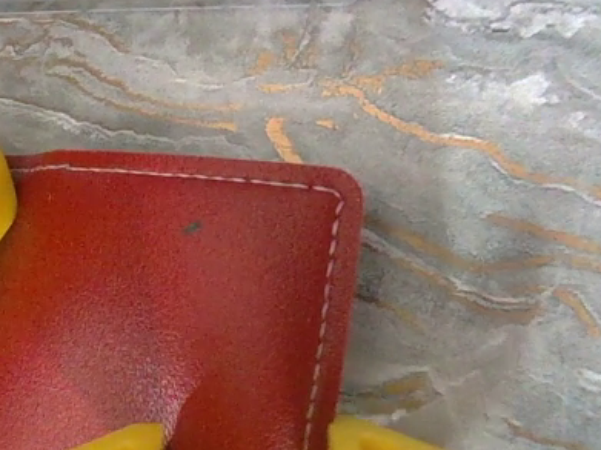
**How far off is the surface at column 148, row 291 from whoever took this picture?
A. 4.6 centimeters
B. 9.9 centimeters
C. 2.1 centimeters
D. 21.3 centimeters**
B

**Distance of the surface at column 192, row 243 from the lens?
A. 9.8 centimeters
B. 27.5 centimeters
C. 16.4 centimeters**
A

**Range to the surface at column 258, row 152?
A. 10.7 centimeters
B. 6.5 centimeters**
A

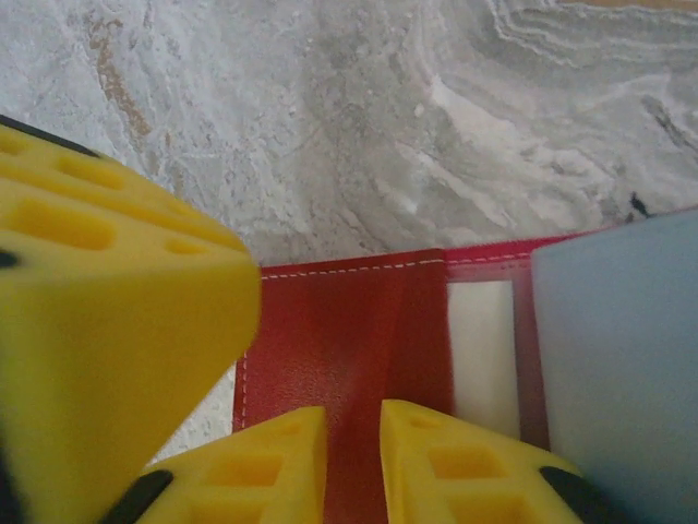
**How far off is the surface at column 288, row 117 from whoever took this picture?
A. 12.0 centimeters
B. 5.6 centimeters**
A

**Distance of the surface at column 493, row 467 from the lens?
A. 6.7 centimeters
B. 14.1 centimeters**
A

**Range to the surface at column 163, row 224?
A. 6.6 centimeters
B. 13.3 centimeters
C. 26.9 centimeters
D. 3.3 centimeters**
A

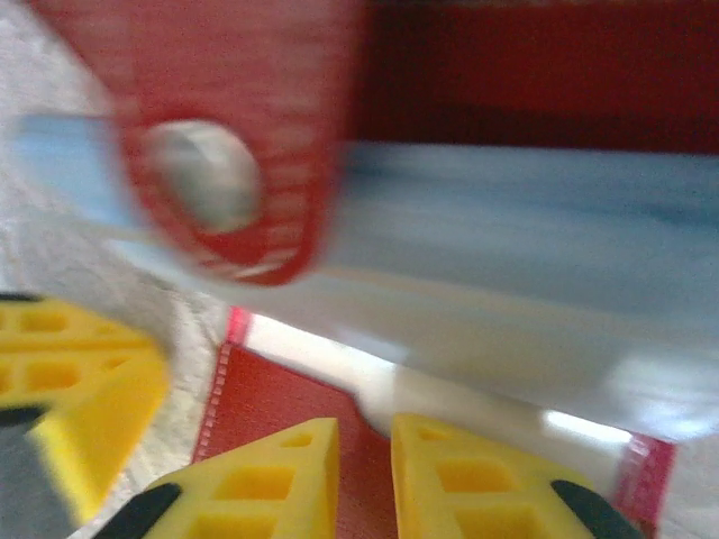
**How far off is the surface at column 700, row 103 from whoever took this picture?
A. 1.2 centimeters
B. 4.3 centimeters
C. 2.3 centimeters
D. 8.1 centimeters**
D

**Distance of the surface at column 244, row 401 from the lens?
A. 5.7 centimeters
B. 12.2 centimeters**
B

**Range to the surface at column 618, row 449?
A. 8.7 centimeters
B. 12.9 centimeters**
A

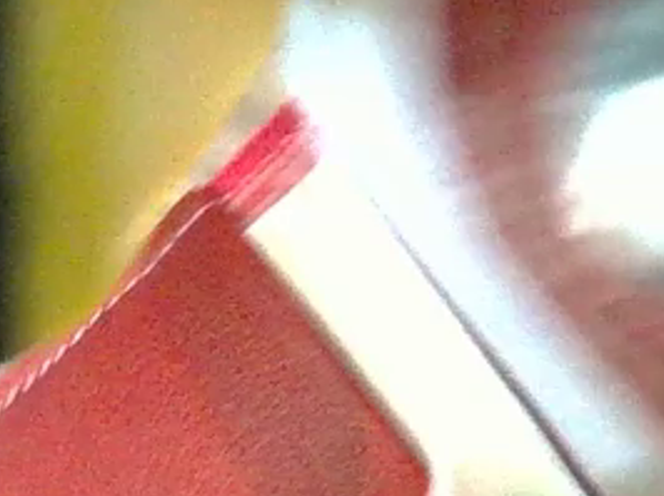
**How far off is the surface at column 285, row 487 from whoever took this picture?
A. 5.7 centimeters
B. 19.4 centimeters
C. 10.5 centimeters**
C

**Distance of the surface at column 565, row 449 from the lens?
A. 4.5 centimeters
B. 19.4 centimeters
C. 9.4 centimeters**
C

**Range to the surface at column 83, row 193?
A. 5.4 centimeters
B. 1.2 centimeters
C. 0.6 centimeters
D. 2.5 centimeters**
A

